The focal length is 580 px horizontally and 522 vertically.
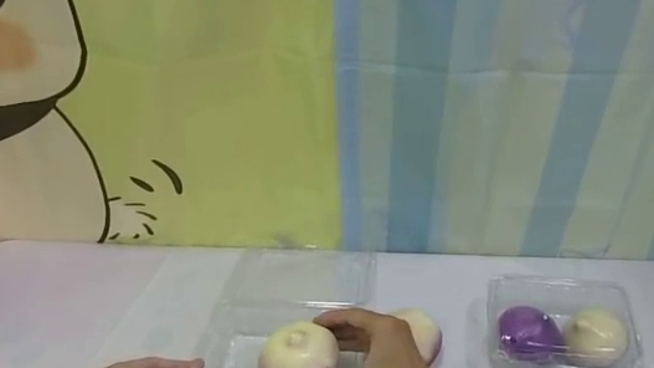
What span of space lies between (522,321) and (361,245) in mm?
248

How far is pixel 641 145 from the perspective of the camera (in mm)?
647

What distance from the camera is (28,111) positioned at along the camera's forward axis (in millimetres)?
701

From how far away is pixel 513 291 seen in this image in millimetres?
677

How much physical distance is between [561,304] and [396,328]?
23.9cm

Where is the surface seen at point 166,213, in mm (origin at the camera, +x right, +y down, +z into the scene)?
(-194, 40, 792)

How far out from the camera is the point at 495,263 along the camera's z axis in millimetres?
792

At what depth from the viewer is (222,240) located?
32.89 inches

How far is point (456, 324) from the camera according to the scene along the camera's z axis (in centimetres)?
71.2

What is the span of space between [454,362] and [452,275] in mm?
136

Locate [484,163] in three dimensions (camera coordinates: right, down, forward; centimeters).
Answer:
(18.7, -2.7, 67.3)

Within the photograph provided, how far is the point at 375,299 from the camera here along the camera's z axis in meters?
0.747

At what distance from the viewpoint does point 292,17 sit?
1.881 feet

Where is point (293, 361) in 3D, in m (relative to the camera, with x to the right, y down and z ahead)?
(-0.029, 0.184, 0.579)

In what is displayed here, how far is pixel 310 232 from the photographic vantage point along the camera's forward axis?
31.83 inches
